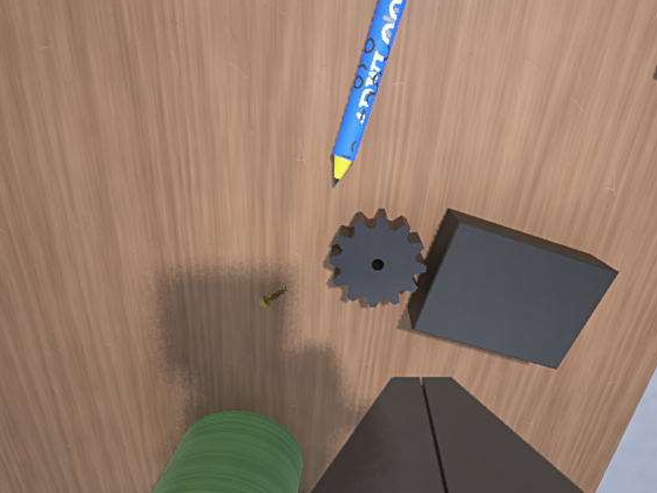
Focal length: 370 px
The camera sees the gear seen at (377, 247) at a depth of 18 cm.
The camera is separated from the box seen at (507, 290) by 18 cm.
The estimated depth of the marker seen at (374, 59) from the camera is 16 cm.
